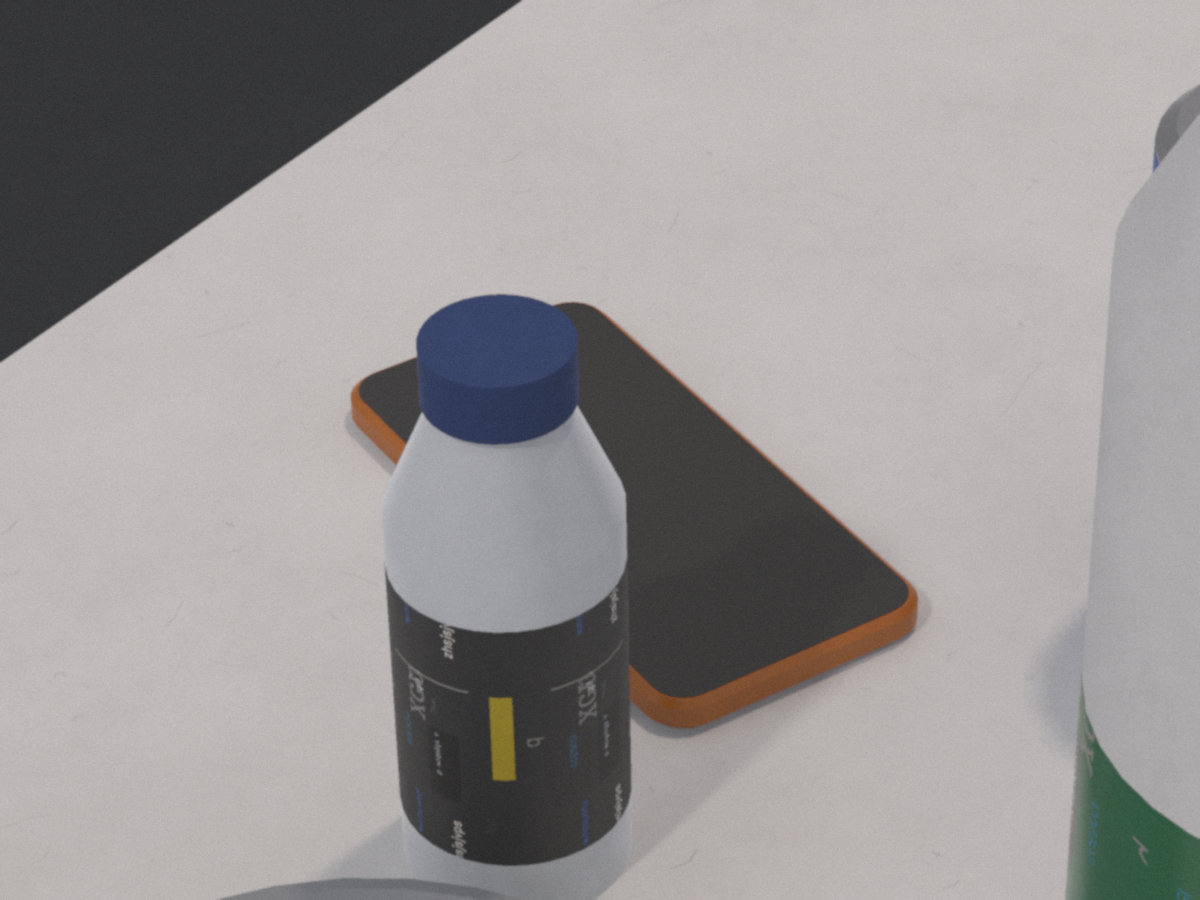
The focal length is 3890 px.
Estimate how far from the lens the bottle at (508,613) is. (in meters)
Answer:
0.729m
Determine whether the surface at (405,400) or the surface at (865,898) is closer to the camera.
Answer:
the surface at (865,898)
In terms of distance from the camera, does the surface at (637,542) exceed the surface at (549,658)? Return a boolean.
Answer:
true
What distance separates the surface at (671,716) from the camera? (in meters)
Answer:
0.819m
Looking at this photo, what's the depth of the surface at (918,424)? (in meters)
Answer:
0.907m
Find out if the surface at (616,452) is farther than 0.5m from the camera
Return a boolean.
Answer:
true
